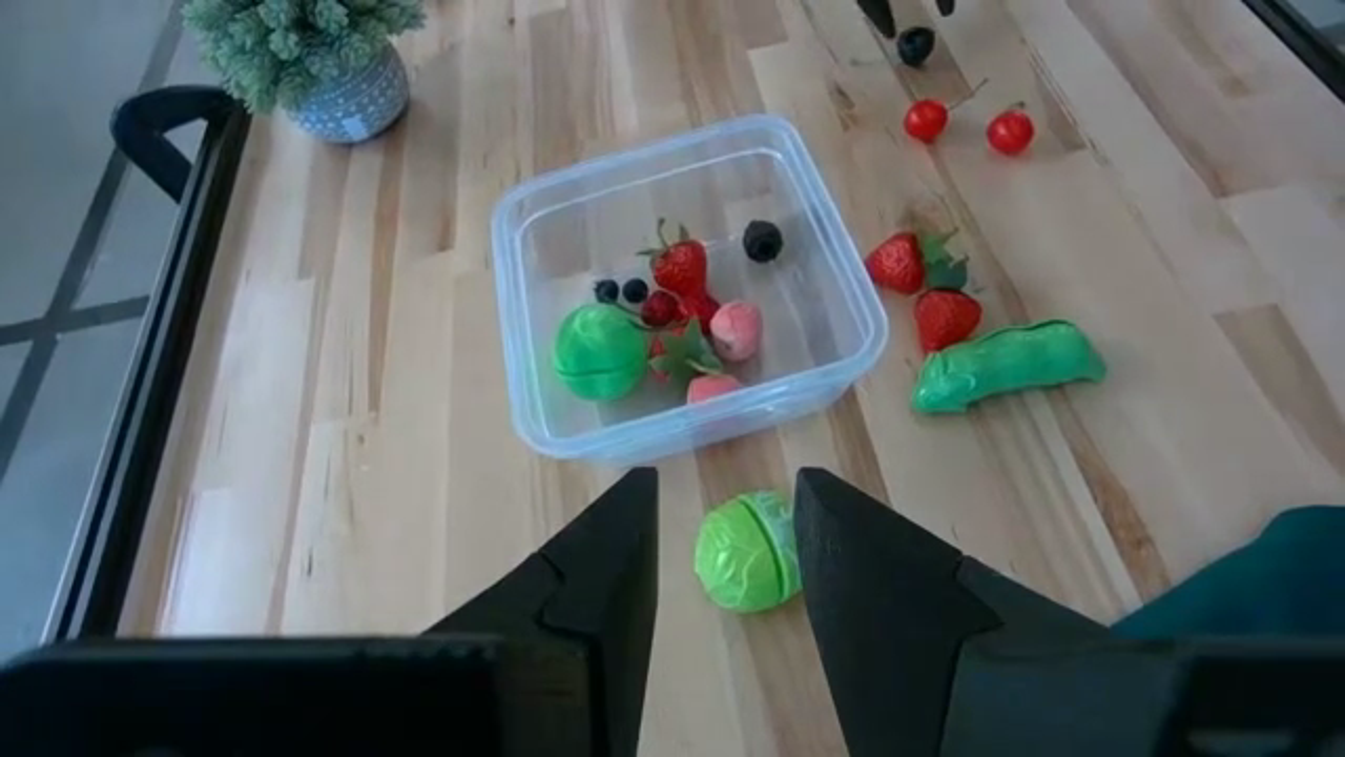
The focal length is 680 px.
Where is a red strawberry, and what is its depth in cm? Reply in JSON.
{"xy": [946, 308], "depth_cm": 34.1}
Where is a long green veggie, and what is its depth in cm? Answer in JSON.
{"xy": [1024, 356], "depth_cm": 32.4}
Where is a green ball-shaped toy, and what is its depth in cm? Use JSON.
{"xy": [745, 543], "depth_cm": 29.1}
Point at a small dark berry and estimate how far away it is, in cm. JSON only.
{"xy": [763, 240], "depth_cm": 38.9}
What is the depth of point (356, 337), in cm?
43.9
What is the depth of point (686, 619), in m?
0.32
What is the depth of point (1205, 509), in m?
0.30
